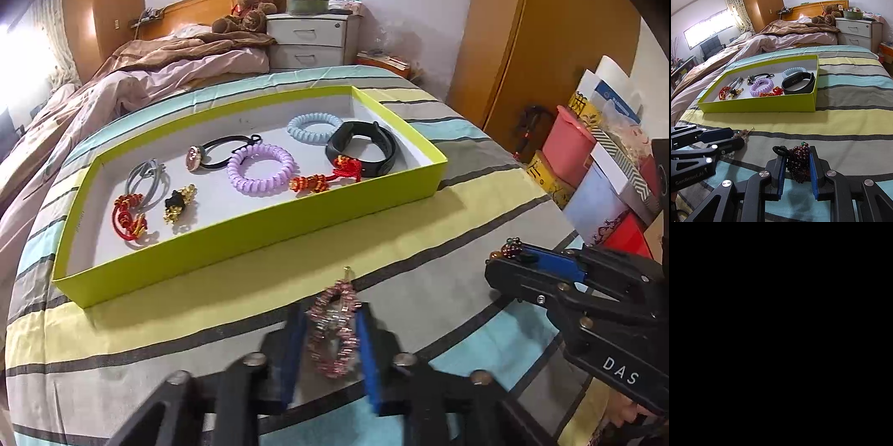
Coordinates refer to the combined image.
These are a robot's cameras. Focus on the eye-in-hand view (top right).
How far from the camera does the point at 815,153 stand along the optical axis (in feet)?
0.331

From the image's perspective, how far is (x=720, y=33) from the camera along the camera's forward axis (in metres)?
2.221

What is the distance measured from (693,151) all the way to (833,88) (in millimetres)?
226

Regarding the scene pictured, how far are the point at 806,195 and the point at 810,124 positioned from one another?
9.3 cm

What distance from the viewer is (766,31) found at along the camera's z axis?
1.897 meters

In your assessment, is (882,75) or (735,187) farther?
(882,75)

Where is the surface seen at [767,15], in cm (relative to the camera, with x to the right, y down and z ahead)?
(-34.0, -189.4, 189.5)

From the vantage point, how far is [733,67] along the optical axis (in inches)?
19.17

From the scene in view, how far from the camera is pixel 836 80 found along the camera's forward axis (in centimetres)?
21.8

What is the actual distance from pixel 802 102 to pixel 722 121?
162 millimetres

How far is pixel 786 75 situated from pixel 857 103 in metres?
0.164

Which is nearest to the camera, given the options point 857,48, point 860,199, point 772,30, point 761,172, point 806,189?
point 860,199

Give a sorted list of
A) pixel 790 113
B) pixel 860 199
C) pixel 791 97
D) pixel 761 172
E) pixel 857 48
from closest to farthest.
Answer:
pixel 860 199 → pixel 761 172 → pixel 791 97 → pixel 790 113 → pixel 857 48

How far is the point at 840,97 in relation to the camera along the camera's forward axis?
0.180 meters

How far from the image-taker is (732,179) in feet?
0.431

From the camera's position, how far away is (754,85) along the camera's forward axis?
0.879ft

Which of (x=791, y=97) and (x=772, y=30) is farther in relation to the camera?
(x=772, y=30)

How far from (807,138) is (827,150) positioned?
1.17 inches

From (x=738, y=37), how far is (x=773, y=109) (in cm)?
299.6

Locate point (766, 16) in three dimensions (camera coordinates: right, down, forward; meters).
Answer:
(-0.357, -1.867, 1.898)

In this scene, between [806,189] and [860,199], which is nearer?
[860,199]

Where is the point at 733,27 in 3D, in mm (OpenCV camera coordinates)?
(-1227, -2012, 2297)

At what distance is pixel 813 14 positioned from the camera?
145.5 cm
